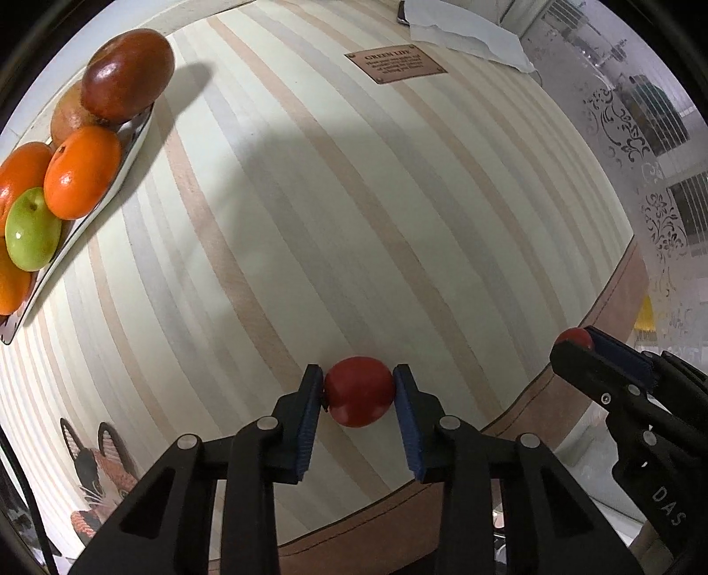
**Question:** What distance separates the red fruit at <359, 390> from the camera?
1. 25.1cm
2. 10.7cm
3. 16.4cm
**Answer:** 2

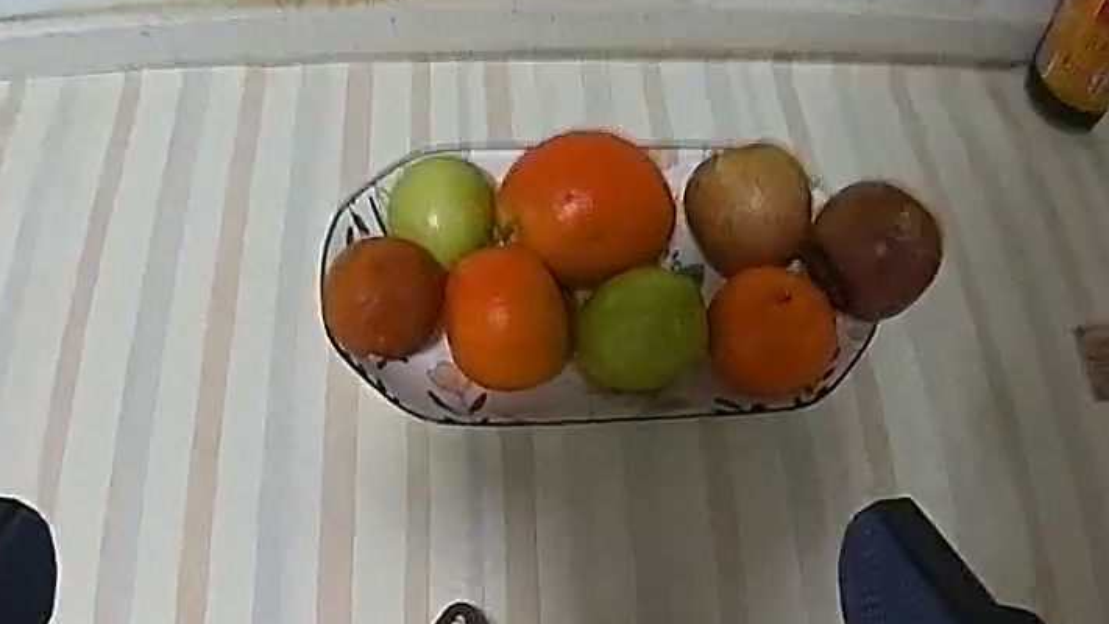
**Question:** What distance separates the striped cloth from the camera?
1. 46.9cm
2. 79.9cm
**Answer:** 1

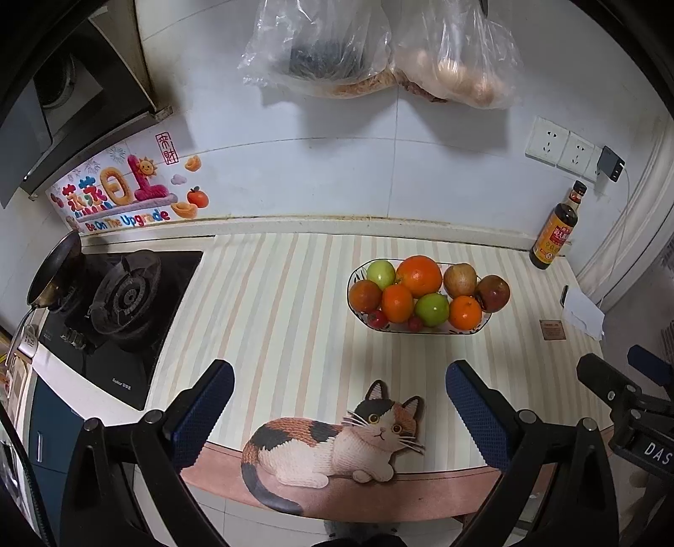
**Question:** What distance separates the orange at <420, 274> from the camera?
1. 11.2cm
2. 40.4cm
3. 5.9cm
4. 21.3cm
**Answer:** 2

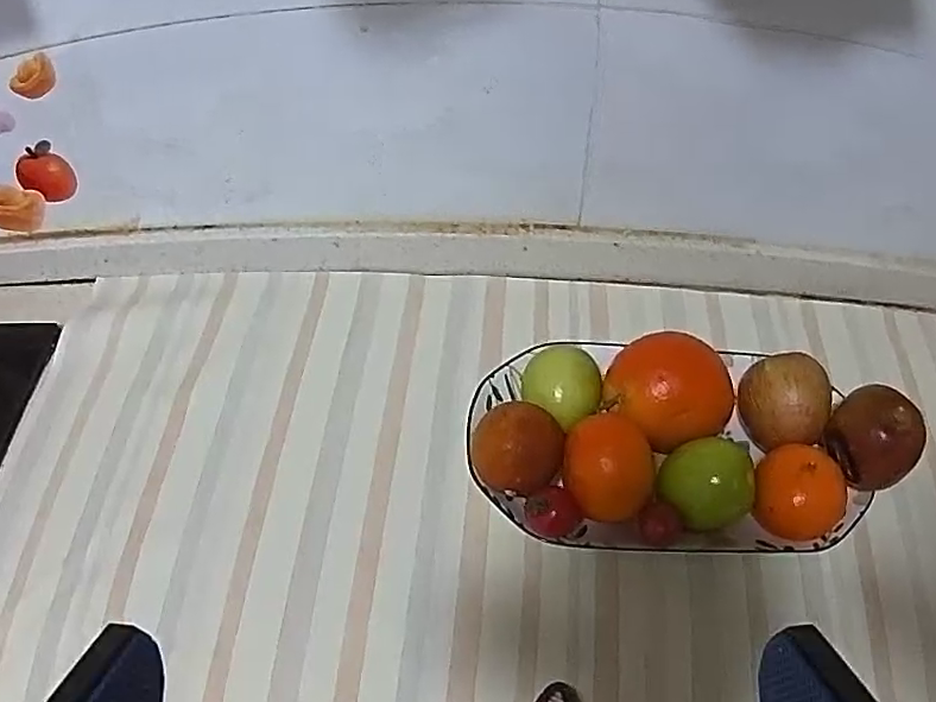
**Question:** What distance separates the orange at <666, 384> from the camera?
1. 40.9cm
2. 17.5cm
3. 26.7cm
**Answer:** 1

